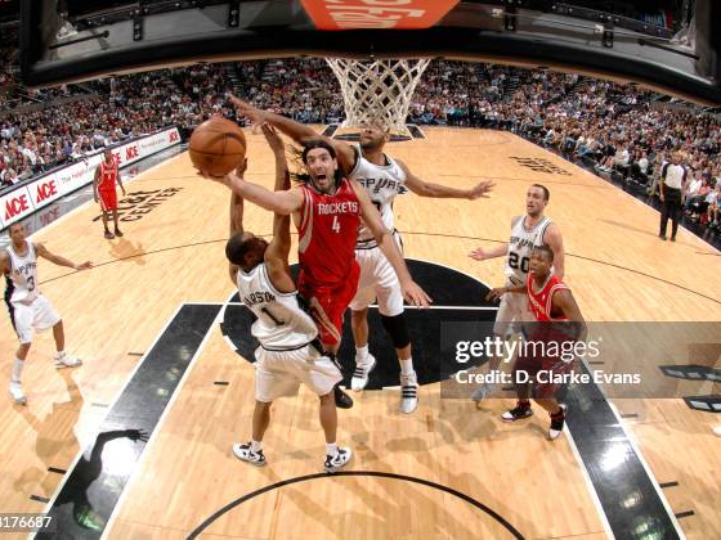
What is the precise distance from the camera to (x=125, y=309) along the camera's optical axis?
702 cm

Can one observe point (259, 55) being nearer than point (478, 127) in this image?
Yes

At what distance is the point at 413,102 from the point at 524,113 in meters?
4.84

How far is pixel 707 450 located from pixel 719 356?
1.91 metres

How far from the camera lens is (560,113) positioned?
75.8ft

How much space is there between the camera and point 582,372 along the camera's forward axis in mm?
5668

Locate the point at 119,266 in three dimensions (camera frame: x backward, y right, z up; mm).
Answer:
(-8412, -3384, 45)

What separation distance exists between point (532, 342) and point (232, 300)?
4.07 meters

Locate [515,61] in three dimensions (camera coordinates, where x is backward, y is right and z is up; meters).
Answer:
(-1.91, 0.50, 0.67)

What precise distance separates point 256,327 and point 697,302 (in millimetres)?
6131

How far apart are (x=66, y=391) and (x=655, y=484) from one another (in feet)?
16.1

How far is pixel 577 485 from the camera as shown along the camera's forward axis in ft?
13.8

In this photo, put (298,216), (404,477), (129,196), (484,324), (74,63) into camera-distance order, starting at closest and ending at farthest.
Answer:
(74,63)
(298,216)
(404,477)
(484,324)
(129,196)

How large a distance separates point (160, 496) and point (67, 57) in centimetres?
313

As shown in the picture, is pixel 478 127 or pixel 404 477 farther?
pixel 478 127

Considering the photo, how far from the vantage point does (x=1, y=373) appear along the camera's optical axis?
576 centimetres

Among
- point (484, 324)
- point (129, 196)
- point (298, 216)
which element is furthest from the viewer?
point (129, 196)

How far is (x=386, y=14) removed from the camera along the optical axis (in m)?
1.76

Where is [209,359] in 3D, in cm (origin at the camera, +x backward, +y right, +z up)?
(-587, -148, -88)

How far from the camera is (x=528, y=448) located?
4586 millimetres

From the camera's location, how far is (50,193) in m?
12.1

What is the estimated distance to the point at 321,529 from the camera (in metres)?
3.78
